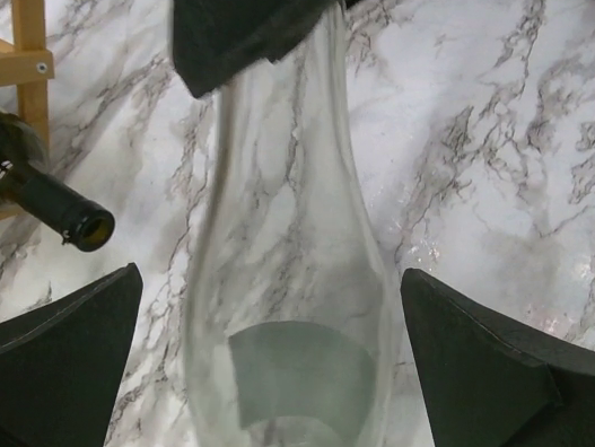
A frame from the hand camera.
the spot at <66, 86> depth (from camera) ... 422 mm.
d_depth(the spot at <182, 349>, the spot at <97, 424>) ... 204 mm.
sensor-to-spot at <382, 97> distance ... 357 mm.
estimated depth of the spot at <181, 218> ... 353 mm.
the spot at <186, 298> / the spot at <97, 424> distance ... 216 mm.
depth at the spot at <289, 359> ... 307 mm.
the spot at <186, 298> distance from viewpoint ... 330 mm.
